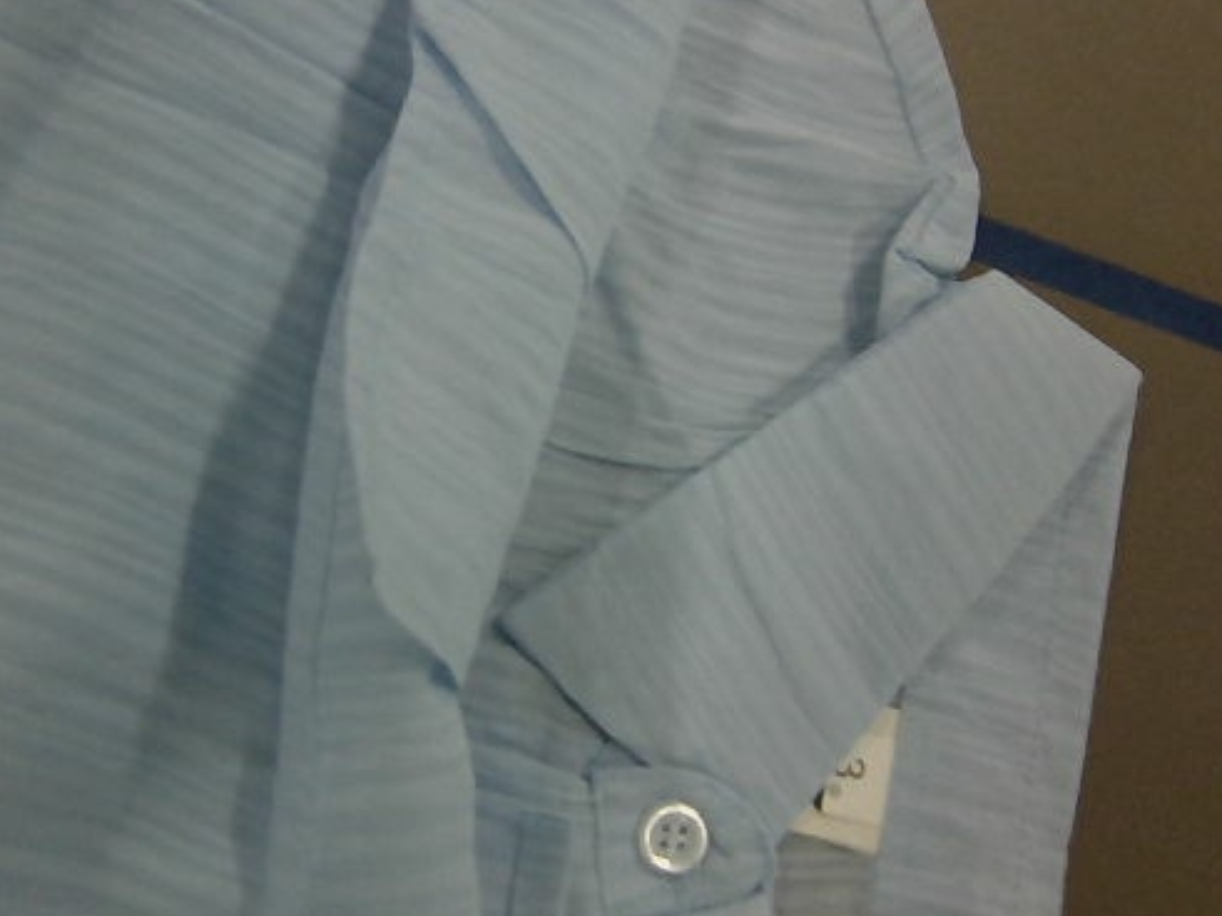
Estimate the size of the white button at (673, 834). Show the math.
Physical size ~ 1.2 cm
Edge pixels: (673, 802), (673, 874)
Apparent size = 874 - 802 = 72 px
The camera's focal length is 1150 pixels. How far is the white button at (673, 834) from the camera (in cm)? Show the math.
Depth = focal length * physical size / apparent size = 1150 * 1.2 / 72 = 19.2 cm
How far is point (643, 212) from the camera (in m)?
0.21
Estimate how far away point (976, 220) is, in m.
0.23
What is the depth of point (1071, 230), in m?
0.23
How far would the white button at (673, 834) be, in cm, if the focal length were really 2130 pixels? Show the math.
Depth = focal length * physical size / apparent size = 2130 * 1.2 / 72 = 35.5 cm
